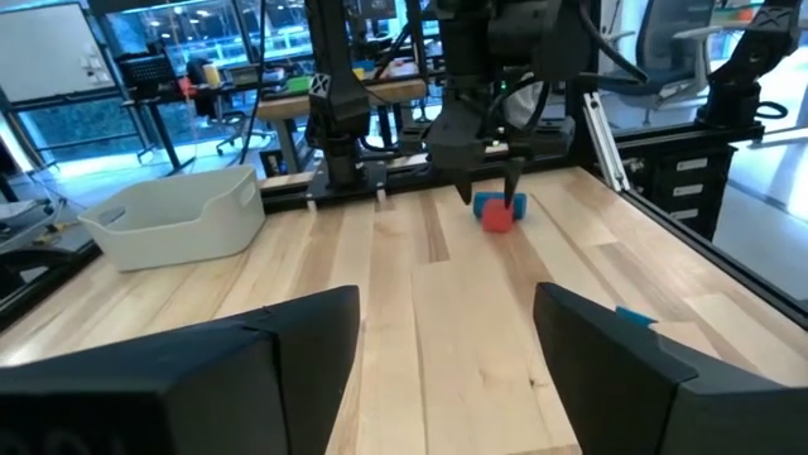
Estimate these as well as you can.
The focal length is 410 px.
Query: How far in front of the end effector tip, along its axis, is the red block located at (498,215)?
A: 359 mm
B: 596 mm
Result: A
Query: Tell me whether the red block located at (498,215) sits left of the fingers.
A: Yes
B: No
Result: B
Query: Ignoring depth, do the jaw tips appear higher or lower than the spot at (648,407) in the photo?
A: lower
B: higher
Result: B
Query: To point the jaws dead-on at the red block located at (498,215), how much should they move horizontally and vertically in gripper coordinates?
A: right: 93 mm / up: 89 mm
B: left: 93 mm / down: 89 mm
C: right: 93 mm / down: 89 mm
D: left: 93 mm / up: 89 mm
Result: C
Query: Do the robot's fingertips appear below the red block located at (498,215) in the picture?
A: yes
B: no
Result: A
